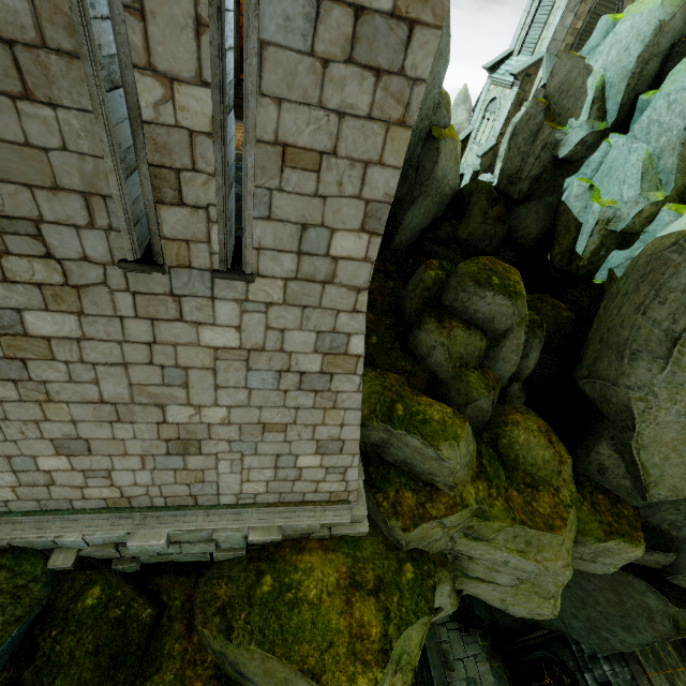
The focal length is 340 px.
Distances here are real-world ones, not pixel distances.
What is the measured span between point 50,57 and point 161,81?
2.58 feet

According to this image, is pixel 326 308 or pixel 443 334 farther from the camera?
pixel 443 334

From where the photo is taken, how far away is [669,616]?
9.28 meters

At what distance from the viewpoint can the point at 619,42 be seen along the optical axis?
37.4 feet

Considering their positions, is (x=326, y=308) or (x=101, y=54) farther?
(x=326, y=308)

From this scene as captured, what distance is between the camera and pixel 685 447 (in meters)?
7.83

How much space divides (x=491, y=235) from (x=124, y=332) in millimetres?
15224

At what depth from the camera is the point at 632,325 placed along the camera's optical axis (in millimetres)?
8398

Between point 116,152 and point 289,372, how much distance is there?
312 cm

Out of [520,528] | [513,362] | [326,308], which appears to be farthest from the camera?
[513,362]

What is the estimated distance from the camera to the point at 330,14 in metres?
2.66

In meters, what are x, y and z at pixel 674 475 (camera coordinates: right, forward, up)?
(7.81, 8.07, -3.11)

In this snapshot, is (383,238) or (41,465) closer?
(41,465)

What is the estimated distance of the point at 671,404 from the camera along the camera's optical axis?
25.5 ft

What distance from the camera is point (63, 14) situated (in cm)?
250

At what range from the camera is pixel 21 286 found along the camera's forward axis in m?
3.79

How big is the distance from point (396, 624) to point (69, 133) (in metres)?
8.46

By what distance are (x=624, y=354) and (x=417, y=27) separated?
8.97 meters

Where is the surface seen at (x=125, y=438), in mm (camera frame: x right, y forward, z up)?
(-3278, 5180, -1449)

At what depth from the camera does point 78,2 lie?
8.10ft

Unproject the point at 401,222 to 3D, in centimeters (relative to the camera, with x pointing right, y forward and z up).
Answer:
(245, 1441, 507)

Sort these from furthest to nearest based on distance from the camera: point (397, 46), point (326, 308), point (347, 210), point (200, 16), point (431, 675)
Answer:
1. point (431, 675)
2. point (326, 308)
3. point (347, 210)
4. point (397, 46)
5. point (200, 16)

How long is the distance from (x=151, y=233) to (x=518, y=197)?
15343mm
